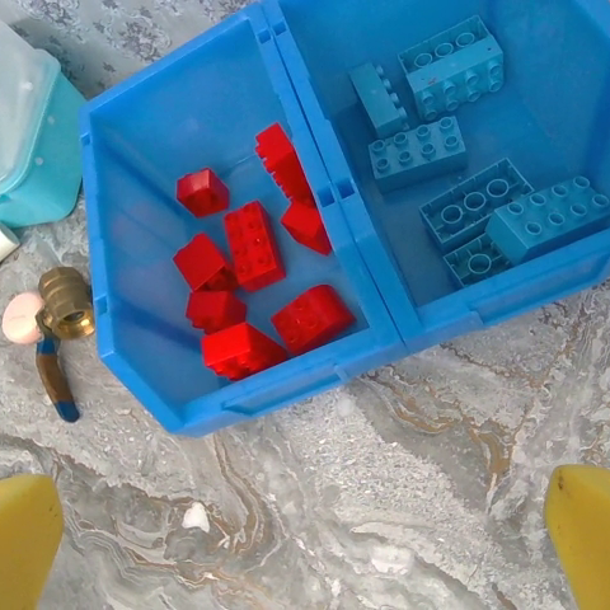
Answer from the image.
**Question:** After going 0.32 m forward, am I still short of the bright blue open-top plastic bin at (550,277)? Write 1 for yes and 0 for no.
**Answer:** 0

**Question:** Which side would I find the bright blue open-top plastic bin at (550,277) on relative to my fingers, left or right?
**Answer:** Confirmed: right.

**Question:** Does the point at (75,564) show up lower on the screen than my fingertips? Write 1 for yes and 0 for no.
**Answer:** 1.

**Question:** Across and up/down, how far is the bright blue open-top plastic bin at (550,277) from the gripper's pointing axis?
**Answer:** Move the gripper 0.131 m to the right and 0.024 m down.

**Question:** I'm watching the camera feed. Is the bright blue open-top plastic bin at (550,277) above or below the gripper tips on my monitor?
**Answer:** In the picture, the bright blue open-top plastic bin at (550,277) is above the gripper tips.

